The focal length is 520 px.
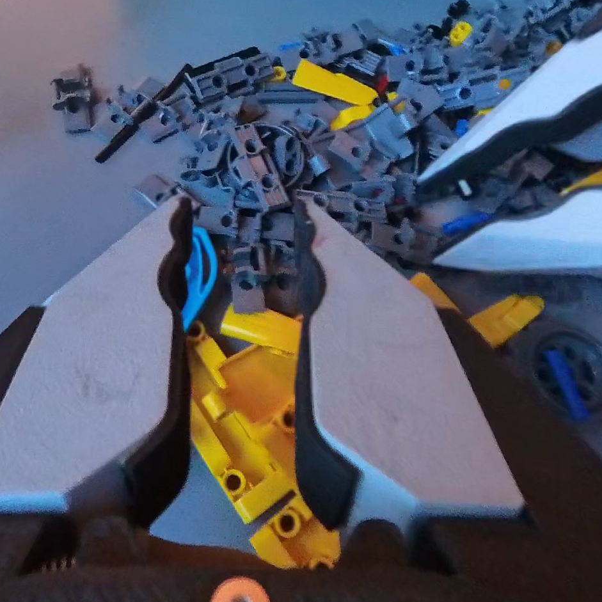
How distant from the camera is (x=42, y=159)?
0.657 ft

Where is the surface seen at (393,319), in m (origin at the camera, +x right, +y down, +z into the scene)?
(0.015, 0.002, 0.094)

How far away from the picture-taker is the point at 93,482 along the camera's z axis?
65 mm

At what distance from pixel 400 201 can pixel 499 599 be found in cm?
17.2

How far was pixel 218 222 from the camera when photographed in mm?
195

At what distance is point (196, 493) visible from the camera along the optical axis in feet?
0.558

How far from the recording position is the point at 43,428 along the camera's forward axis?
2.78 inches

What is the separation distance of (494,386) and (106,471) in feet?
0.190

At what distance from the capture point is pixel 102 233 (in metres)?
0.194

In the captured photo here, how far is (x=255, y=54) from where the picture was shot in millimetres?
226

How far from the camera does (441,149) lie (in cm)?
22.5

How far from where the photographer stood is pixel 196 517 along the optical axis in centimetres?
16.8

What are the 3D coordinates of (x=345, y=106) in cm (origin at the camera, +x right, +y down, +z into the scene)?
(1.9, -9.1, 23.2)

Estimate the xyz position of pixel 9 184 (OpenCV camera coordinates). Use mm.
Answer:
(-120, -48, 194)
